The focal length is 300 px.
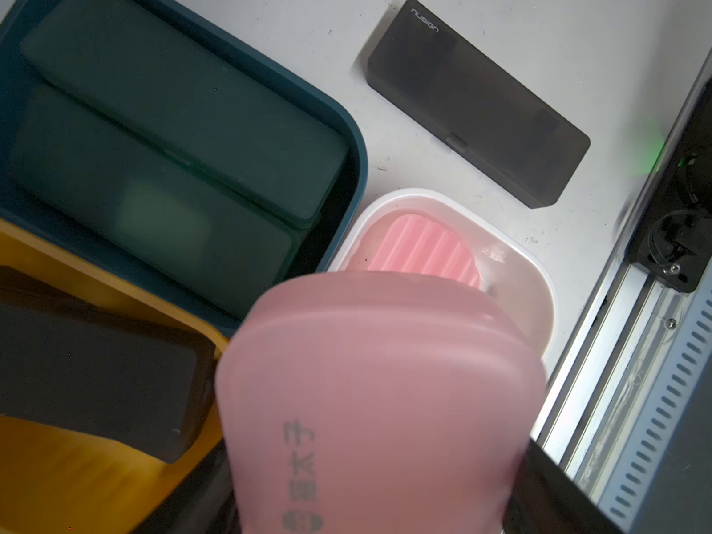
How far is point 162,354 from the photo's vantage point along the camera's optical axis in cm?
20.3

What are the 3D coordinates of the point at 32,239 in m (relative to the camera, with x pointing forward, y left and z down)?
(0.192, 0.194, -0.016)

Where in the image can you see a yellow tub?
(8, 461)

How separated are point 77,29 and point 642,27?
0.466 metres

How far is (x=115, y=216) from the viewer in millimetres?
210

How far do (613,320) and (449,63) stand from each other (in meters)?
0.269

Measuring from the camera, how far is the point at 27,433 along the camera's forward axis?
0.248 m

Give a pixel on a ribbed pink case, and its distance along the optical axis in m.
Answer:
[418,249], 0.223 m

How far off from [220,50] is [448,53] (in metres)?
0.175

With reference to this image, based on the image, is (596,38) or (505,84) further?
(596,38)

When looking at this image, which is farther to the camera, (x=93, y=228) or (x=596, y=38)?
(x=596, y=38)

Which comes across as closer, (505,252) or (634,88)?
(505,252)

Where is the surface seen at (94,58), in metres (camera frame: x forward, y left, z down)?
(0.194, 0.163, -0.122)

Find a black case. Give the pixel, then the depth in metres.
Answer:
(479, 101), 0.243 metres

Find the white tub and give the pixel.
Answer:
[539,296]

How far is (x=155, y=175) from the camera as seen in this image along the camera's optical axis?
0.675ft

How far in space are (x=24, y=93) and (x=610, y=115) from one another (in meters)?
0.467

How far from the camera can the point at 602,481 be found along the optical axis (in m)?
0.270

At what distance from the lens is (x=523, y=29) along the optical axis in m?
0.268

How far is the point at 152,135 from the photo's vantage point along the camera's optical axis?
0.198 metres

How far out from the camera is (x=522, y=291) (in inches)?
9.07

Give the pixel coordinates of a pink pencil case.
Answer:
[382, 394]
